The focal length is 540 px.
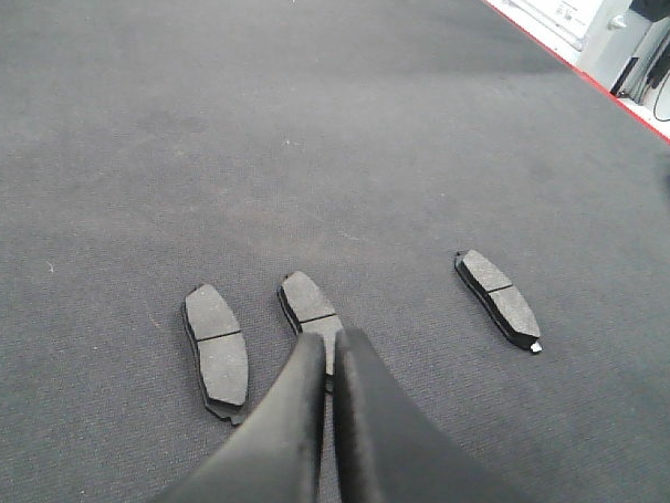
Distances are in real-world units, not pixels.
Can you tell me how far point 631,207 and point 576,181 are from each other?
7.0 centimetres

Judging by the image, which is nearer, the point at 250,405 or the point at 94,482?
the point at 94,482

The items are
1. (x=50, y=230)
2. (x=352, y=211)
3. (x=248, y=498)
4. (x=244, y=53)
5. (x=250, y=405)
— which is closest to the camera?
(x=248, y=498)

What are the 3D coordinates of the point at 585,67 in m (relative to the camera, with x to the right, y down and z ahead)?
(0.453, -0.333, 0.986)

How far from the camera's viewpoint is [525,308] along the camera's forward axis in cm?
47.9

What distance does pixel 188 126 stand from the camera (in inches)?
22.70

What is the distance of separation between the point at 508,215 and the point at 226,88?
0.359m

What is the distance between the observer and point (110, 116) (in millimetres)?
557

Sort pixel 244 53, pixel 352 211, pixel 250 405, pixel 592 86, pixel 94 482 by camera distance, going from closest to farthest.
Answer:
pixel 94 482
pixel 250 405
pixel 352 211
pixel 244 53
pixel 592 86

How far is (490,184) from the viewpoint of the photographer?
0.635 meters

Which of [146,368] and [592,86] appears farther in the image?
[592,86]

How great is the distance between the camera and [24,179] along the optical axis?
0.467 m

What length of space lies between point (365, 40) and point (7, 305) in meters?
0.656

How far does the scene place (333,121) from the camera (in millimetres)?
653

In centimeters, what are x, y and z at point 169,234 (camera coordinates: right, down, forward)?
(-14.0, -1.4, 46.1)

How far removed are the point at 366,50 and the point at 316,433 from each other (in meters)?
0.811

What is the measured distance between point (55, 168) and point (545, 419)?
460mm

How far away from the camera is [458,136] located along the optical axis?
69.6 cm

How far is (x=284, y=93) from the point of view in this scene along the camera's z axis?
0.674 metres

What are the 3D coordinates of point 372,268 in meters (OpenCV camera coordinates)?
(0.033, 0.015, 0.489)

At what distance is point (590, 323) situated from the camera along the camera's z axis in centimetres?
50.7

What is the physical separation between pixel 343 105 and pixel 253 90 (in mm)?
113
